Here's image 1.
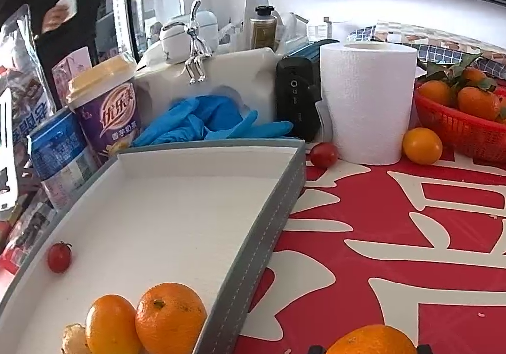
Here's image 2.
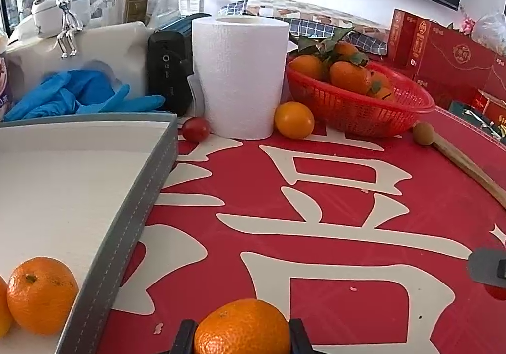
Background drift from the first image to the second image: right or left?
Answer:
left
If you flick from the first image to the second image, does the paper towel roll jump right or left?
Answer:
left
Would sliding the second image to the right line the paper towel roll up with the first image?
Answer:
yes
